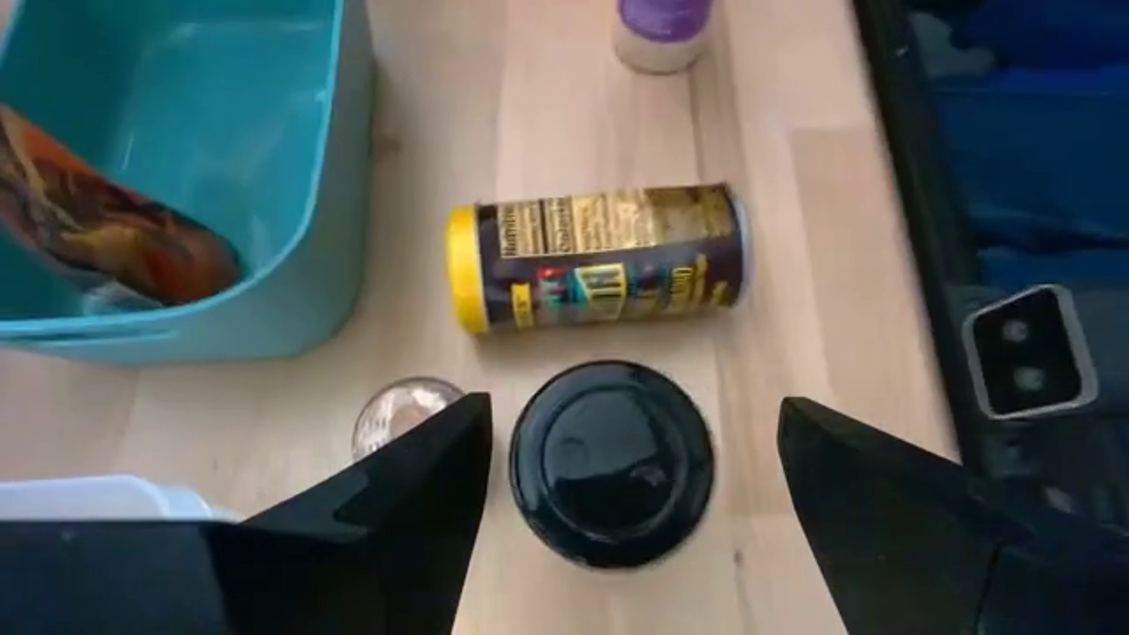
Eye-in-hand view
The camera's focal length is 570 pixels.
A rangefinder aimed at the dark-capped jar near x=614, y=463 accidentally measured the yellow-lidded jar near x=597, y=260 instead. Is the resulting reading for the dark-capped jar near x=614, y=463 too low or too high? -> Too high
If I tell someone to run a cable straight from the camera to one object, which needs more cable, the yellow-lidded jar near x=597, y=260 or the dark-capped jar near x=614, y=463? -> The yellow-lidded jar
